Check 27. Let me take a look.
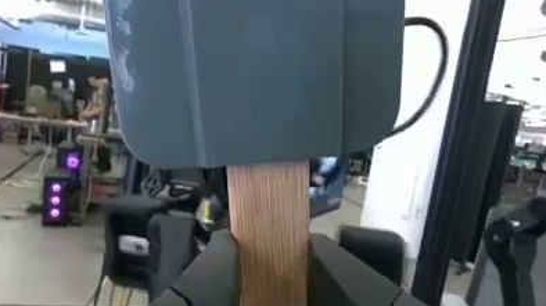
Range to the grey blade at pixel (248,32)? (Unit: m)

0.08

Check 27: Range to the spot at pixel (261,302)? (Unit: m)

0.10

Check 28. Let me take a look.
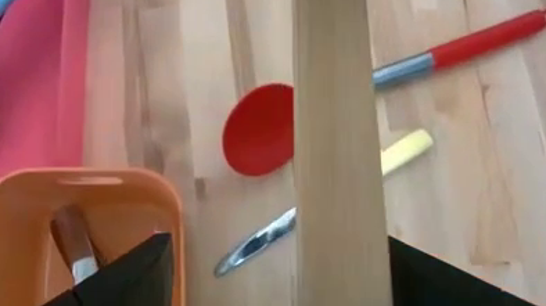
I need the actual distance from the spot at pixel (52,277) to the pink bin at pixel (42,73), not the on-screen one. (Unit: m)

0.19

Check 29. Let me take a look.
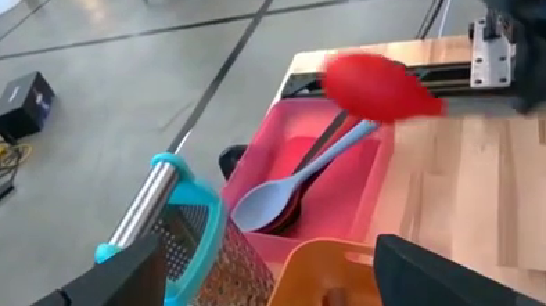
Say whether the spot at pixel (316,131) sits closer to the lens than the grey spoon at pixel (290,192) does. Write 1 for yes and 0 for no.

0

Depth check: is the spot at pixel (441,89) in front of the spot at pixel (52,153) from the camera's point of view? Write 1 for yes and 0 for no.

1

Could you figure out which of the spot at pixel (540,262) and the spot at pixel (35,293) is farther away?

spot at pixel (35,293)

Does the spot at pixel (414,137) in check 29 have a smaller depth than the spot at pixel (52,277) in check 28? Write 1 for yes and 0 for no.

0

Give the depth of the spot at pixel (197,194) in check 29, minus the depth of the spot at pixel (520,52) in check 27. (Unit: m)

-4.18

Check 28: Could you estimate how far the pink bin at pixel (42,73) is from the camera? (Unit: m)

0.40

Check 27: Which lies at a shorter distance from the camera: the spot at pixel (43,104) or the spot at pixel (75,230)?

spot at pixel (75,230)

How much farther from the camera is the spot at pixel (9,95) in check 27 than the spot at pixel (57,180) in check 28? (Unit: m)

4.62

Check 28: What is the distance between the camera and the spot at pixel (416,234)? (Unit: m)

0.38

